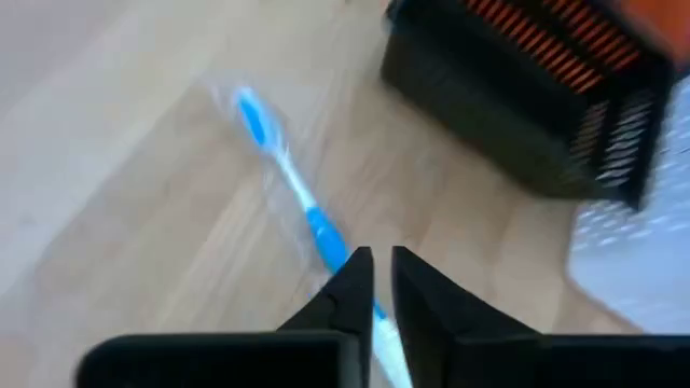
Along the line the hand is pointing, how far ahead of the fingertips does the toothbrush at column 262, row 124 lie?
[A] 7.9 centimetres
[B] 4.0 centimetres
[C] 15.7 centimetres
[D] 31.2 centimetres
[A]

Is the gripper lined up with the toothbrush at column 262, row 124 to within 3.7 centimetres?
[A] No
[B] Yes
[A]

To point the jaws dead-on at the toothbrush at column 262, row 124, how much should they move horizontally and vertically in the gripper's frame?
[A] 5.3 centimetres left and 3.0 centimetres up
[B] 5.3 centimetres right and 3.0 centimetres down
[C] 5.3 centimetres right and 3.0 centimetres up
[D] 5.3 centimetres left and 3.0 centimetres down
[A]

